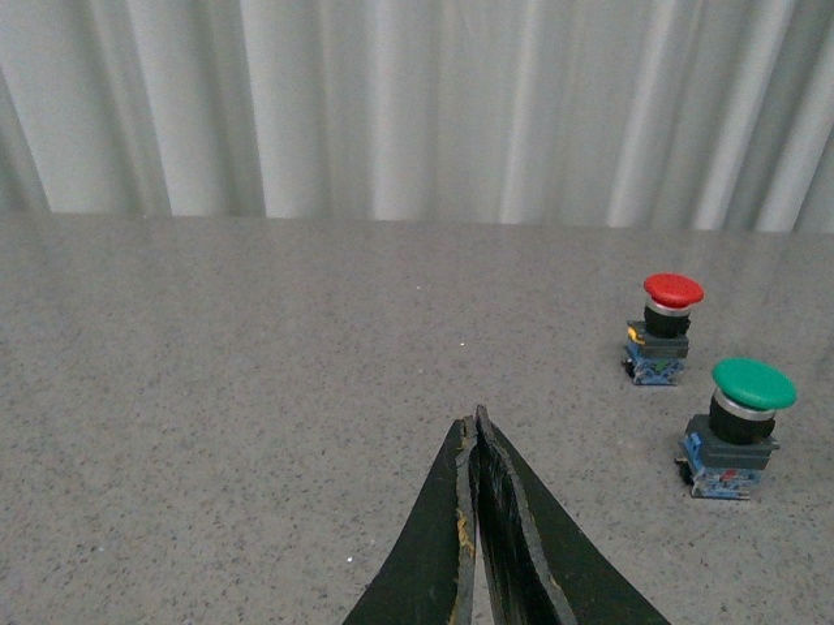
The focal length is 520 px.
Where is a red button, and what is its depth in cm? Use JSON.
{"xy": [670, 289], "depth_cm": 34.5}
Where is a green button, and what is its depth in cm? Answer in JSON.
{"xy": [757, 384], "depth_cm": 25.6}
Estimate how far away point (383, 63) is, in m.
0.582
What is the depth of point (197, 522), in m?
0.273
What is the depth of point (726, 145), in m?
0.613
